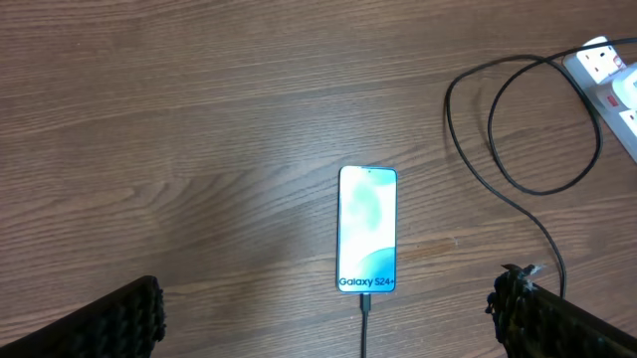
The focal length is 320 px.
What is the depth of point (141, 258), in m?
0.38
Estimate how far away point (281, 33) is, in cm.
42.6
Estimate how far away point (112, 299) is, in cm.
7.2
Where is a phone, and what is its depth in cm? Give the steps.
Pixel: (368, 208)
Edge pixels: (366, 292), (367, 167)
Apparent size = √((367 − 366)² + (292 − 167)²) = 125 px
True size ≈ 15.7 cm
Depth = focal length × true size ÷ apparent size = 320 × 15.7 ÷ 125 = 40.2 cm
